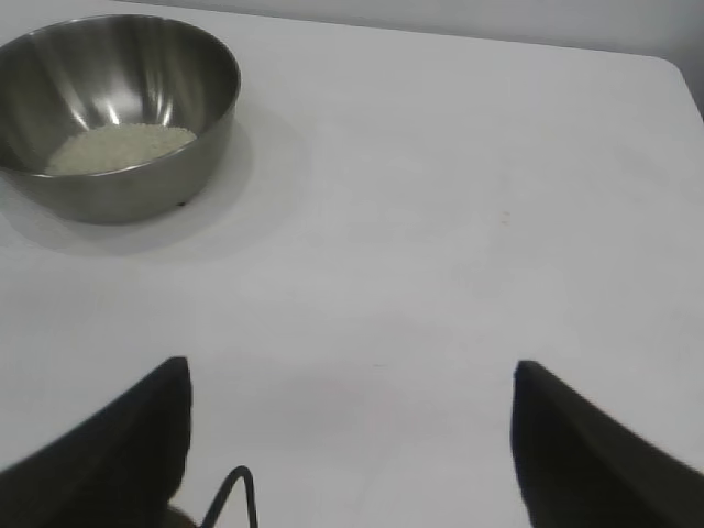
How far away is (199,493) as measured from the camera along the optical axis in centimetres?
29.4

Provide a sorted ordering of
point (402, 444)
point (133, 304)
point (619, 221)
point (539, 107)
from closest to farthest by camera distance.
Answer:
1. point (402, 444)
2. point (133, 304)
3. point (619, 221)
4. point (539, 107)

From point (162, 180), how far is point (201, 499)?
7.77 inches

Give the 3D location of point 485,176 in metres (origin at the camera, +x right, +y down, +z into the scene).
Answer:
(0.107, -0.062, 0.467)

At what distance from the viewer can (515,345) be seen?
1.187ft

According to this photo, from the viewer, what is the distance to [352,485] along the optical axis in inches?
11.83

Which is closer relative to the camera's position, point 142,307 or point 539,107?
point 142,307

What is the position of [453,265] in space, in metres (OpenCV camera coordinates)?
(0.070, 0.010, 0.402)

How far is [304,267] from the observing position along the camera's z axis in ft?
1.295

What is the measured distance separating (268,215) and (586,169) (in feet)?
0.881

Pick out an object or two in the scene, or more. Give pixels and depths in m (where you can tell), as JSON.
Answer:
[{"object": "bowl", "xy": [116, 109], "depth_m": 0.473}, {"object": "thin black cable", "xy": [228, 486]}]

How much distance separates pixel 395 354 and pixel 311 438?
7.3 cm

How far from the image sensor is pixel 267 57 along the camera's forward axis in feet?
1.875

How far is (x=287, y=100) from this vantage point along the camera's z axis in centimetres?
52.4

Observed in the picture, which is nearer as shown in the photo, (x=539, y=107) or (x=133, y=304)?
(x=133, y=304)

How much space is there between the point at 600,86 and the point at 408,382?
390 mm

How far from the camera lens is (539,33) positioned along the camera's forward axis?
24.66 inches

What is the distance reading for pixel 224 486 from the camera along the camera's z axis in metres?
0.297
